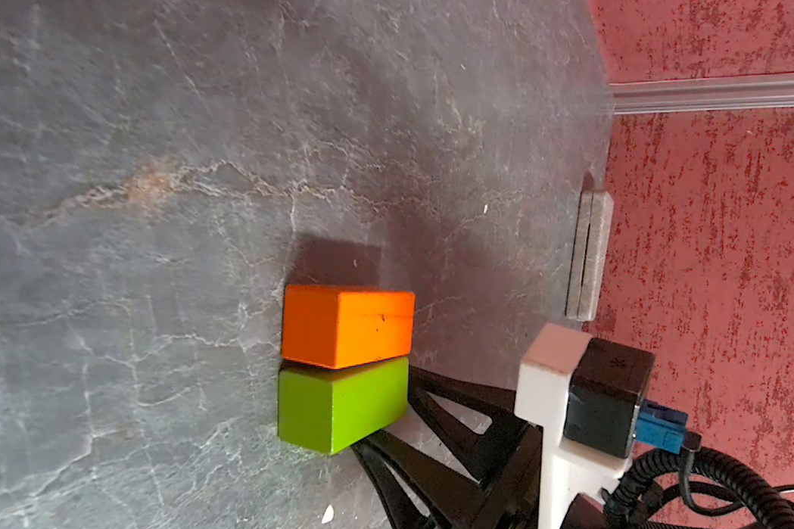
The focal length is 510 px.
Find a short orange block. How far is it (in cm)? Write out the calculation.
Position in the image: (346, 327)
Edges: (346, 367), (350, 287)
Apparent size = √((350 − 346)² + (367 − 287)²) = 80 px
Physical size ≈ 3.1 cm
Depth = focal length × physical size ÷ apparent size = 510 × 3.1 ÷ 80 = 19.8 cm
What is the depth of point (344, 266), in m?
0.25
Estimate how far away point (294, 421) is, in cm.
21.5
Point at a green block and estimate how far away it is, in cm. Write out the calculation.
Position in the image: (336, 406)
Edges: (341, 369), (346, 447)
Apparent size = √((346 − 341)² + (447 − 369)²) = 78 px
Physical size ≈ 3.2 cm
Depth = focal length × physical size ÷ apparent size = 510 × 3.2 ÷ 78 = 20.9 cm
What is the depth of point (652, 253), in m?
0.81
